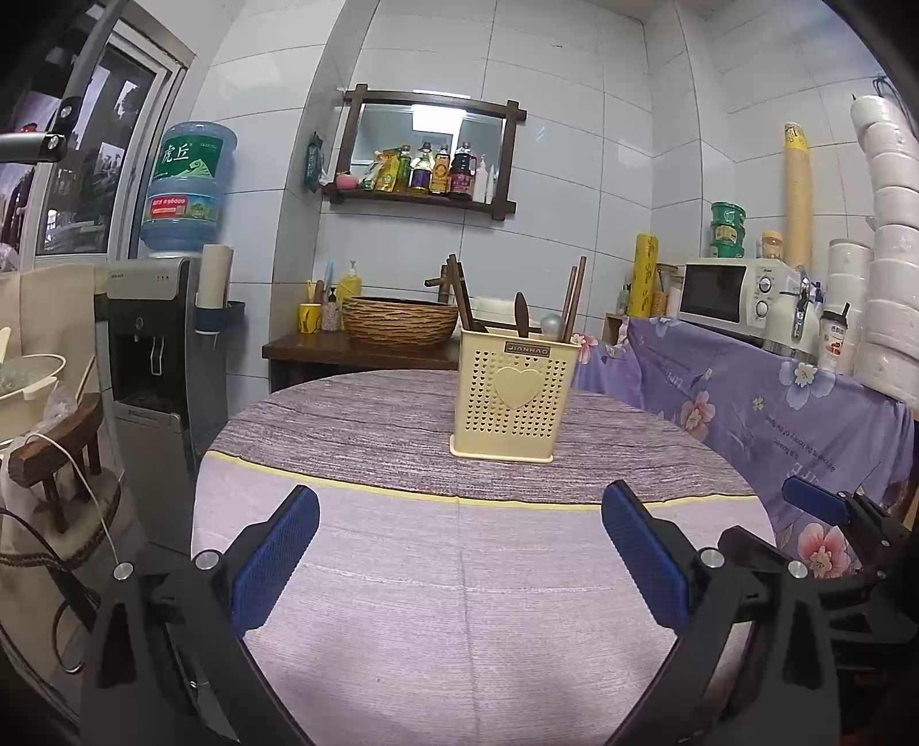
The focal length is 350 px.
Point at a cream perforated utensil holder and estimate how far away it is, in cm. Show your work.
Location: (515, 384)
Opposite edges: (457, 390), (566, 402)
Size in the image = √((566 - 457)² + (402 - 390)²) = 110 px
True size ≈ 13.4 cm
Depth = focal length · true size / size in the image = 350 · 13.4 / 110 = 42.6 cm
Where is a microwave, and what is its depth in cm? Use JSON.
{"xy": [732, 296], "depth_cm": 84.5}
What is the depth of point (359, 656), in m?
0.155
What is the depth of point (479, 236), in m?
1.355
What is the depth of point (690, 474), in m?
0.407
